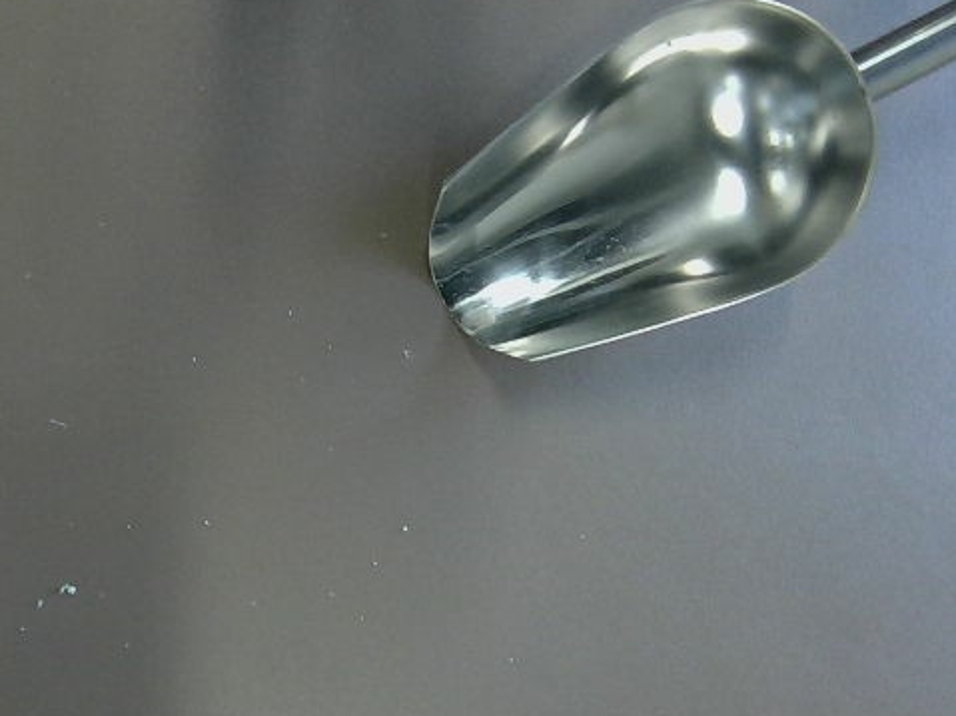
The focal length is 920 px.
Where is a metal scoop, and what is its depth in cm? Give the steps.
Position in the image: (657, 170)
Edge pixels: (649, 22), (807, 267)
Apparent span = √((807 - 649)² + (267 - 22)²) = 292 px
Actual span ≈ 9.6 cm
Depth = focal length · actual span / apparent span = 920 · 9.6 / 292 = 30.2 cm
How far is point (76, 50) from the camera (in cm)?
31.6
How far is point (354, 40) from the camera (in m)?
0.33
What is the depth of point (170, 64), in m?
0.32
